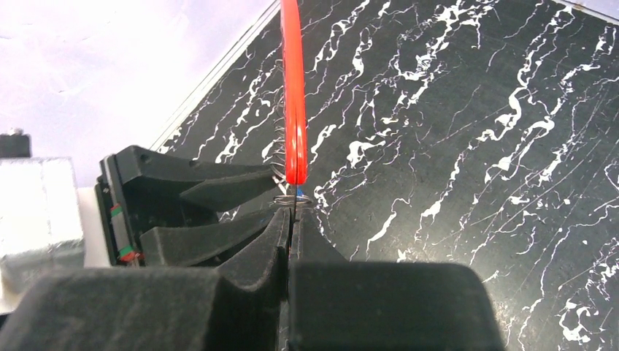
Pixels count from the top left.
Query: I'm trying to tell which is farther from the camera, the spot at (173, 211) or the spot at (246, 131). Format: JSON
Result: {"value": "spot at (246, 131)"}
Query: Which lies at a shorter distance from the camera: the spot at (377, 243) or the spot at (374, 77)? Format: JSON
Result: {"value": "spot at (377, 243)"}
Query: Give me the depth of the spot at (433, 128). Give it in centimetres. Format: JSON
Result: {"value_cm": 43.0}
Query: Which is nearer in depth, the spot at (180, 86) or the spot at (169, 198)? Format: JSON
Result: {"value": "spot at (169, 198)"}
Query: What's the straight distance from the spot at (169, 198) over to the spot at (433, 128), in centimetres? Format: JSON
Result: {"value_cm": 35.6}
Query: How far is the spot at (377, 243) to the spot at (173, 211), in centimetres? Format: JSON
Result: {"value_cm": 27.5}
